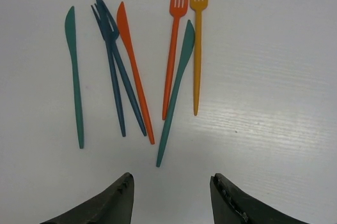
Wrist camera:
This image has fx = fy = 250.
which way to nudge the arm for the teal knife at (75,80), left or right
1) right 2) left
2

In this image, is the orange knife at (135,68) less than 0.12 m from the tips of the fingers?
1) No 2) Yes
1

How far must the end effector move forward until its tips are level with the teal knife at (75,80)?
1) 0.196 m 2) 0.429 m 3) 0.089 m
1

